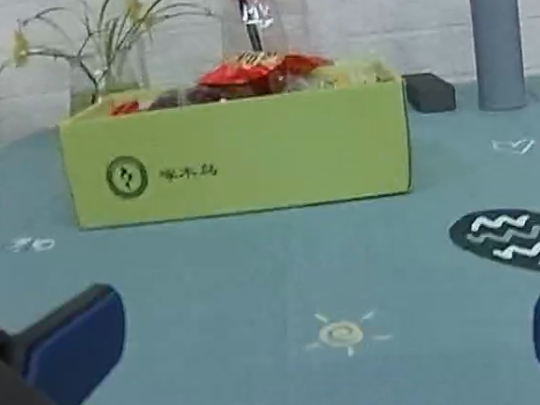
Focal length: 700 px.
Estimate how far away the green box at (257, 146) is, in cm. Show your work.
Actual size ~ 28.2 cm
Edge pixels: (66, 173), (406, 126)
Size in the image = sqrt((406 - 66)**2 + (173 - 126)**2) = 343 px
Distance = focal length * actual size / size in the image = 700 * 28.2 / 343 = 57.6 cm
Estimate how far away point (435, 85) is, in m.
0.902
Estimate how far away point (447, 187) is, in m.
0.569
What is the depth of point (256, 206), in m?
0.558
